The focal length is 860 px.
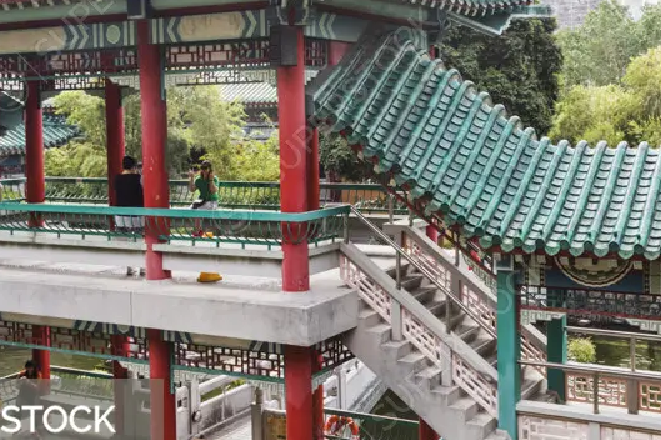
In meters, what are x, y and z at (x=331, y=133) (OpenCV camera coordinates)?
(0.02, -0.94, 9.35)

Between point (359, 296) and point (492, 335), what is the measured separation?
66.5 inches

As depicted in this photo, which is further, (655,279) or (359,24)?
(359,24)

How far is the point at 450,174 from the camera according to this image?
8332 mm

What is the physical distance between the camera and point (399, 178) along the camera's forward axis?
27.4 feet

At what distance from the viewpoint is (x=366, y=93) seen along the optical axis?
9.13 m

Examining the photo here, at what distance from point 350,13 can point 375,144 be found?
2.16 meters

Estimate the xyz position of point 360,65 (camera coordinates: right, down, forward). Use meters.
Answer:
(0.33, -1.71, 9.49)

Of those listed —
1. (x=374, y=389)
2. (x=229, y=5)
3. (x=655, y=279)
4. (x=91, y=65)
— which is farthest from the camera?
(x=374, y=389)

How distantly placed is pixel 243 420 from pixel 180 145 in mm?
13479

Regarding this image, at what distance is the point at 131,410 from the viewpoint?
51.3ft

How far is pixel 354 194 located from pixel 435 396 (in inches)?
238

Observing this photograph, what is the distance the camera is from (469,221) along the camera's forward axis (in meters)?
7.98

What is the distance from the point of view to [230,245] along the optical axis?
32.4 feet

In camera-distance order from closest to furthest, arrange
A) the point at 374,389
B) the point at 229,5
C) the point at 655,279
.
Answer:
the point at 655,279, the point at 229,5, the point at 374,389

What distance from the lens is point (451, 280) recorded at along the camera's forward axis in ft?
33.9

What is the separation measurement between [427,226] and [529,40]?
18.0m

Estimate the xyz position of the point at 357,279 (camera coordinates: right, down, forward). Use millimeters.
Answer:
(320, 655, 9728)

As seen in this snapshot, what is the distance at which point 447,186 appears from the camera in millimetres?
8229

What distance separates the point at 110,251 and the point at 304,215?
295 cm

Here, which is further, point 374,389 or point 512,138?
point 374,389

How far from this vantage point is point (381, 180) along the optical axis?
8.81m

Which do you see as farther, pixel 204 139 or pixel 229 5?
pixel 204 139
